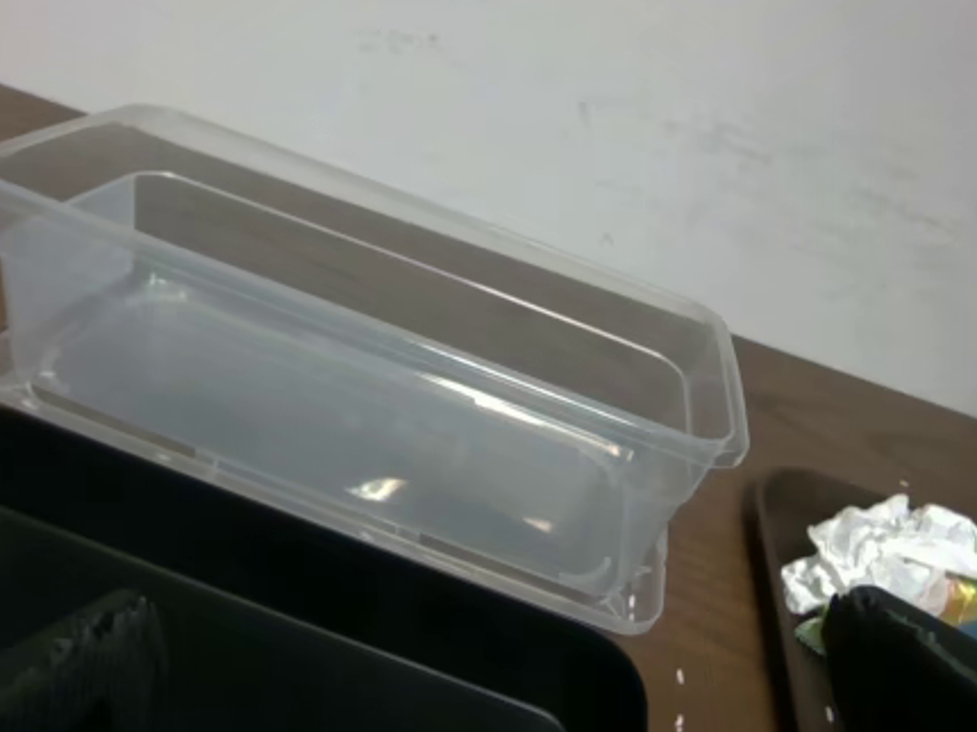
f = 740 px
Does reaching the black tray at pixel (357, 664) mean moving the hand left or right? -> I'd say left.
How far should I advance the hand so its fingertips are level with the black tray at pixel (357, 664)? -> 12.3 cm or so.
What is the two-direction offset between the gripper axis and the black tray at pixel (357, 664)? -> It's 4.8 cm to the left and 14.4 cm down.
